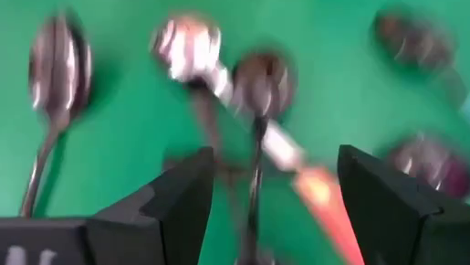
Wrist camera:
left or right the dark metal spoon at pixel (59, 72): Left
